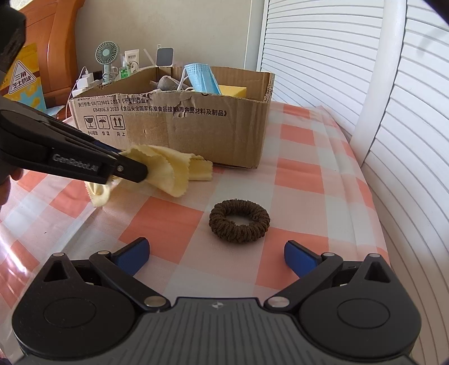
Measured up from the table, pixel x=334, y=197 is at 0.0 centimeters.
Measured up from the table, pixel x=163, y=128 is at 4.0 centimeters.
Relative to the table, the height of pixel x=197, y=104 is 7.0 centimeters.
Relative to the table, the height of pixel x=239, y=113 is 6.6 centimeters.
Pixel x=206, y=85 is 8.2 centimeters above the table.
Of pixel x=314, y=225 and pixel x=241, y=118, pixel x=241, y=118 is higher.
